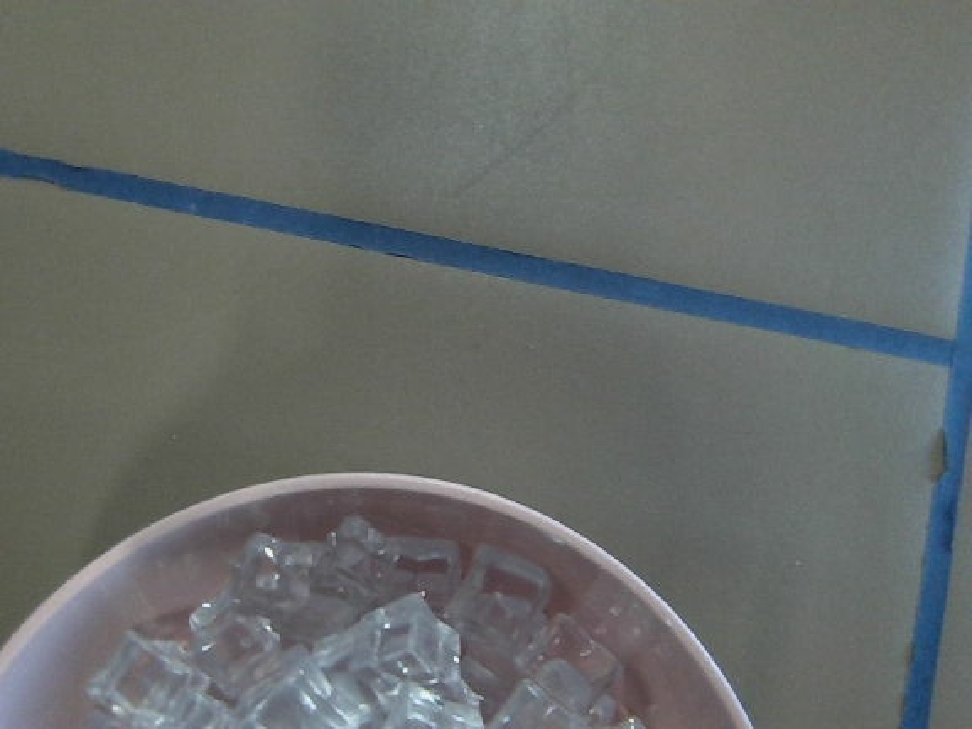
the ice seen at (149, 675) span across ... 2.3cm.
